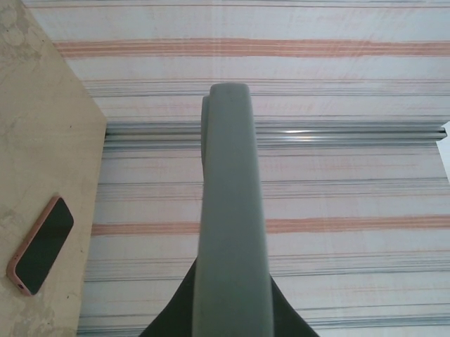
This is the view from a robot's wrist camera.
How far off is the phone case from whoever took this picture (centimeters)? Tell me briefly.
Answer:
Somewhere near 36.1 cm.
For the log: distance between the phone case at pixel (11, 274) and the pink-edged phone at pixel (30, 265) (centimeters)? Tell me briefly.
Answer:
Straight line: 3.2 cm.
